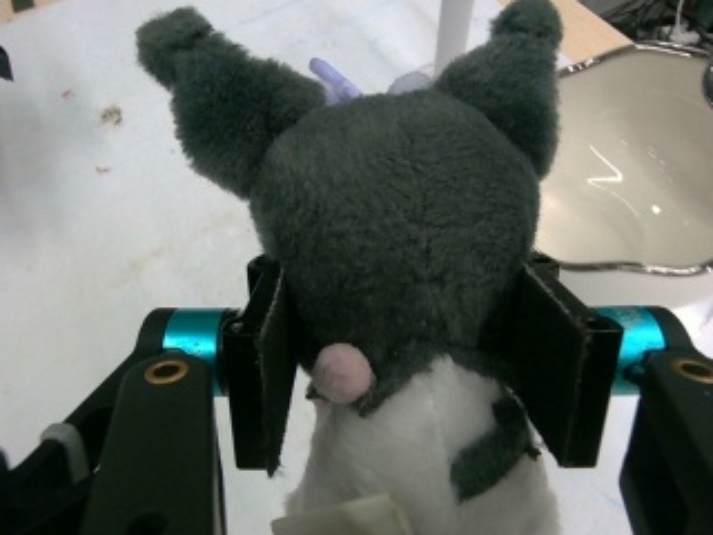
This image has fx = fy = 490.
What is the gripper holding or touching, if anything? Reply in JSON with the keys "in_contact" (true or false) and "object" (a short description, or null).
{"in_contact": true, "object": "dark grey and white plush toy"}

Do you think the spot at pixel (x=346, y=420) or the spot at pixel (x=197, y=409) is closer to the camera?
It's the spot at pixel (x=197, y=409).

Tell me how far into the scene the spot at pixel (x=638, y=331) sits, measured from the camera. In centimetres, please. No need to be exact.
Looks like 8 cm.

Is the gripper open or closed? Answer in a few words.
Partly open, with its jaws apart

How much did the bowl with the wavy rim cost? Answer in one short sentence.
I can't tell its price from the photo.

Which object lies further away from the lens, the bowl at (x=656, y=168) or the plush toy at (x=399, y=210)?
The bowl is the farther one.

